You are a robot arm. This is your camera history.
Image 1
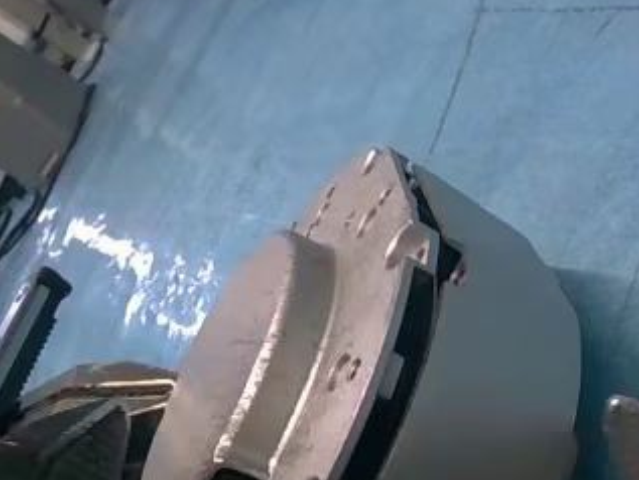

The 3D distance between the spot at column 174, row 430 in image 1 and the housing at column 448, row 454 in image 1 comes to 2.0 inches.
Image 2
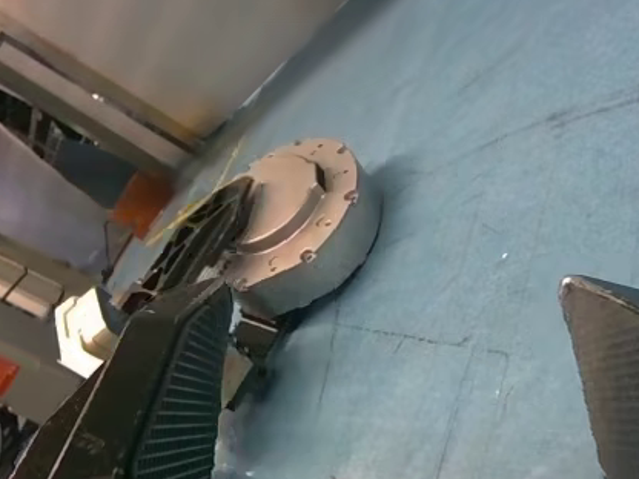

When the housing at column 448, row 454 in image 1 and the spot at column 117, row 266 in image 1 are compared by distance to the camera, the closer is the housing at column 448, row 454 in image 1.
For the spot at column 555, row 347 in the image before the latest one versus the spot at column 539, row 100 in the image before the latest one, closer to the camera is the spot at column 555, row 347 in the image before the latest one.
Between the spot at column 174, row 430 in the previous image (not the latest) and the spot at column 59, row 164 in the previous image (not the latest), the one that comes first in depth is the spot at column 174, row 430 in the previous image (not the latest).
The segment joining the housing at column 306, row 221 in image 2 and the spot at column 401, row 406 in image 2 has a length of 4.4 inches.
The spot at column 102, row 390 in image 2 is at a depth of 2.8 inches.
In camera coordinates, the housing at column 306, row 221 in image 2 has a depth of 11.6 inches.
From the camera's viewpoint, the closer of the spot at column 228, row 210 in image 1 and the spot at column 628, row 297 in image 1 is the spot at column 628, row 297 in image 1.
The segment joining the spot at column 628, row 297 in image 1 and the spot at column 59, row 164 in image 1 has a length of 27.5 inches.
